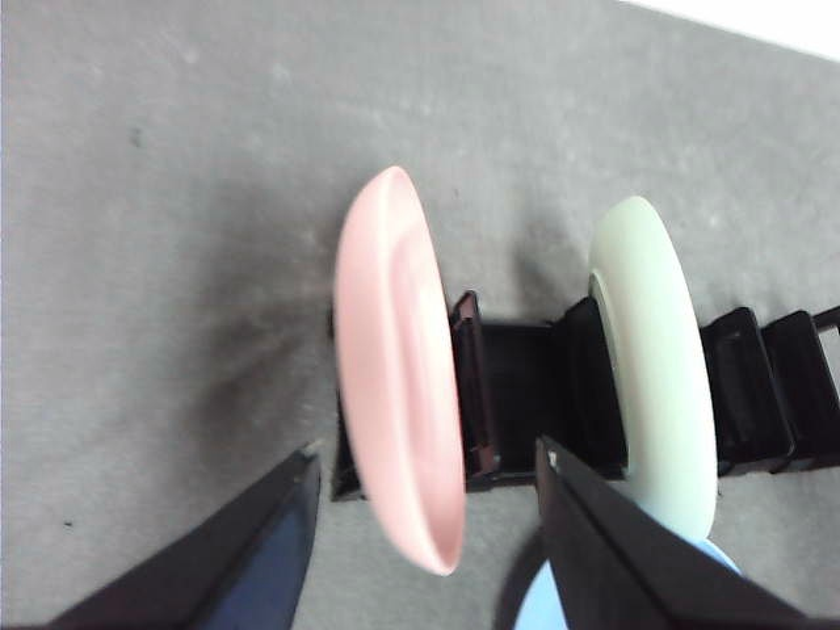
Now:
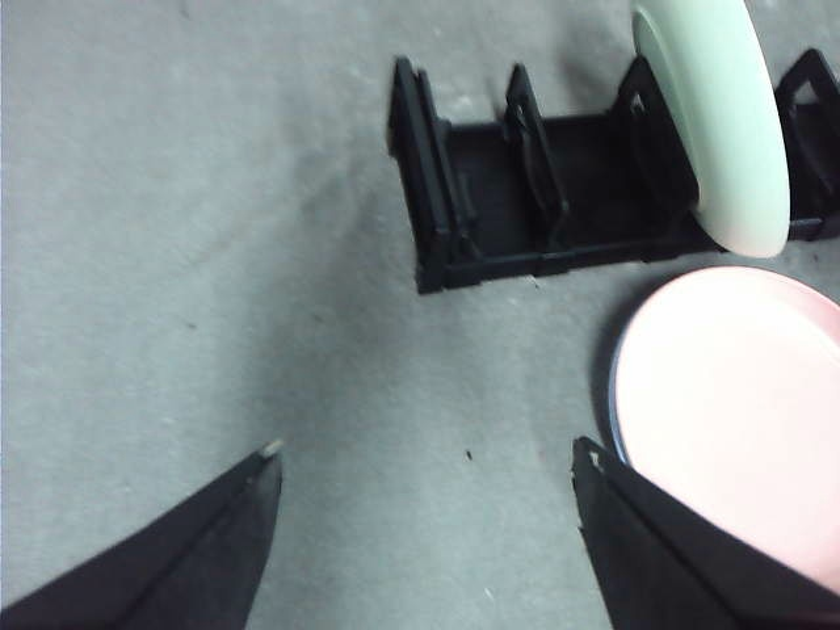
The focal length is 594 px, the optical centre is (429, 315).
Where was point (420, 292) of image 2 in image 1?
[334, 499]
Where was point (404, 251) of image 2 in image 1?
[326, 449]
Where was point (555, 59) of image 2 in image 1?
[510, 254]
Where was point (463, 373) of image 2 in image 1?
[365, 602]
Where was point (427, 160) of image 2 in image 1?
hidden
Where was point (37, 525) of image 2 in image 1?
out of view
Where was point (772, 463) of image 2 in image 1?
out of view
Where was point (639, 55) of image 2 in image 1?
[590, 295]
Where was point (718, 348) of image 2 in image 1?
hidden
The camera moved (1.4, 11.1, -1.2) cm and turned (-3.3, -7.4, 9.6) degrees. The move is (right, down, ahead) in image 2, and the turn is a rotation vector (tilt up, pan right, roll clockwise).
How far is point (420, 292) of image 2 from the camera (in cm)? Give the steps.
In image 1: (334, 499)
Lens distortion: small
With the camera's turn undone = (334, 499) rotated by (3.3, 7.4, -9.6) degrees = (440, 467)
Parallax in y = 467 - 292 = 175 px
Pixels from centre = 467 - 315 = 152 px
Depth = (focal length * move down - pixels from centre * move ahead) / parallax = (594 * 11.1 - 152 * (-1.2)) / 175 = (6593.4 - (-182.4)) / 175 = 6775.8 / 175 = 38.7 cm
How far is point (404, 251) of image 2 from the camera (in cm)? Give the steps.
In image 1: (326, 449)
Lens distortion: small
With the camera's turn undone = (326, 449) rotated by (3.3, 7.4, -9.6) degrees = (424, 421)
Parallax in y = 421 - 251 = 170 px
Pixels from centre = 421 - 315 = 106 px
Depth = (focal length * move down - pixels from centre * move ahead) / parallax = (594 * 11.1 - 106 * (-1.2)) / 170 = (6593.4 - (-127.2)) / 170 = 6720.6 / 170 = 39.5 cm
